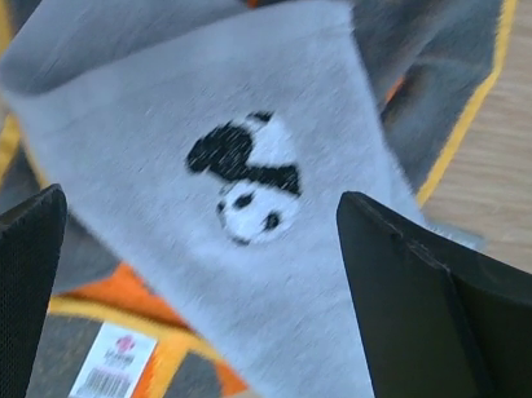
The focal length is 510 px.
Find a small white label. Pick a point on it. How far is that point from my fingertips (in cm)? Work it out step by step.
Where the fingertips would meet: at (205, 196), depth ≈ 14.9 cm
Small white label: at (110, 371), depth ≈ 26.9 cm
Ahead = object depth - fingertip depth = 26.9 - 14.9 = 12.0 cm
Right of the fingertips ≈ -5.4 cm
Down from the fingertips ≈ 10.8 cm
Total distance = √(ahead² + right² + down²) = √(12.0² + (-5.4)² + 10.8²) = 17.0 cm
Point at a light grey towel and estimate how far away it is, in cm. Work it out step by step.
Pixel: (206, 151)
Opposite edges: (150, 282), (361, 65)
Size in the image = √((361 - 150)² + (282 - 65)²) = 303 px
Real size ≈ 13.6 cm
Depth = focal length · real size / size in the image = 510 · 13.6 / 303 = 22.9 cm
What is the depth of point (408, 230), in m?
0.10
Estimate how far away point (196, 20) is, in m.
0.22
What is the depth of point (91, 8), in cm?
20.7
